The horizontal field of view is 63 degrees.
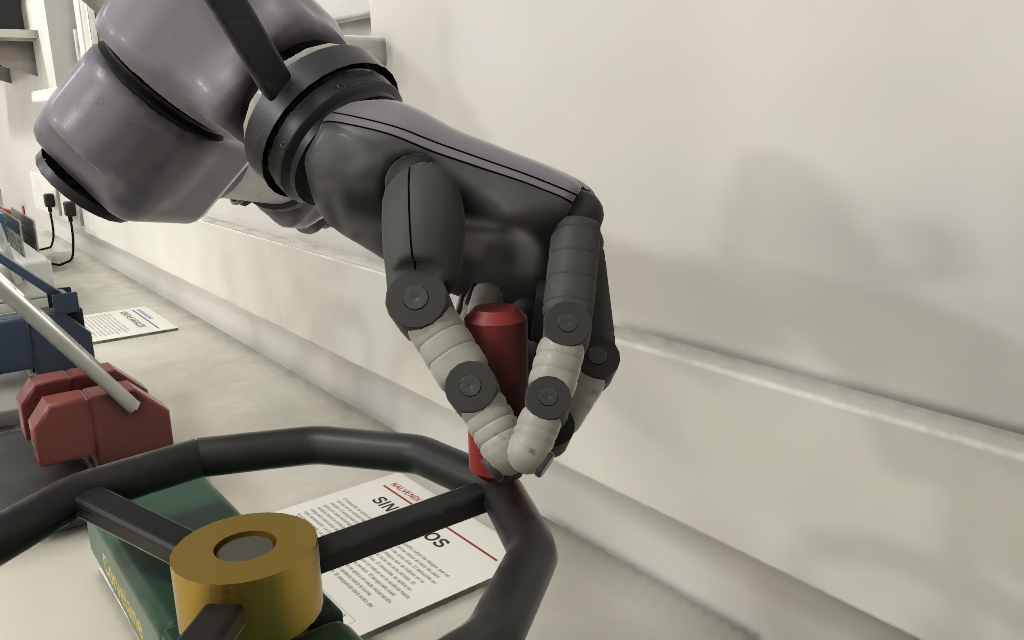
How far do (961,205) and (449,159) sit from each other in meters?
0.280

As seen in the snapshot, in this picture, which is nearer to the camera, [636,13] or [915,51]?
[915,51]

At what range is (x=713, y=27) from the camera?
0.519 metres

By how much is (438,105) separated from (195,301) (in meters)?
0.926

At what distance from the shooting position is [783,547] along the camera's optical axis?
19.90 inches

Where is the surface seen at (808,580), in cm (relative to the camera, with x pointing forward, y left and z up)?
(49.5, -17.6, -15.5)

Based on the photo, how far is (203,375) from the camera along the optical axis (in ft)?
3.860

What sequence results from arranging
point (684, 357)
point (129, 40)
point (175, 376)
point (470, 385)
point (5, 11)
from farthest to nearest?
point (5, 11) > point (175, 376) > point (684, 357) > point (129, 40) > point (470, 385)

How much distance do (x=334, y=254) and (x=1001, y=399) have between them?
0.729 metres

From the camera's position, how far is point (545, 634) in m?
0.580

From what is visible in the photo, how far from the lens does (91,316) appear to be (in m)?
1.521

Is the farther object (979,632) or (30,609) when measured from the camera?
(30,609)

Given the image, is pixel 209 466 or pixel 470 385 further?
pixel 209 466

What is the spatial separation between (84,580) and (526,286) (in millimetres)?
529

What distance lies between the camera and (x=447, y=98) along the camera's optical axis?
0.767 m

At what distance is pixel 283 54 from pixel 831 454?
0.354m

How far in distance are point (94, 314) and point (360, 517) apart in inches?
40.69

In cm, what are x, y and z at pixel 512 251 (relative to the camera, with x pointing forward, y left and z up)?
(31.0, 0.0, 2.6)

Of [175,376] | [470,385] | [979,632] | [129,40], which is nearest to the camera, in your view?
[470,385]

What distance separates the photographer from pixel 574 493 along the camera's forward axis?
0.713 metres

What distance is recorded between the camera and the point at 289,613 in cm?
24.8

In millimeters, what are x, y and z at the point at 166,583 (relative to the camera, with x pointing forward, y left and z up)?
(286, 119, -91)

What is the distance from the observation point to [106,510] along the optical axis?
0.946ft
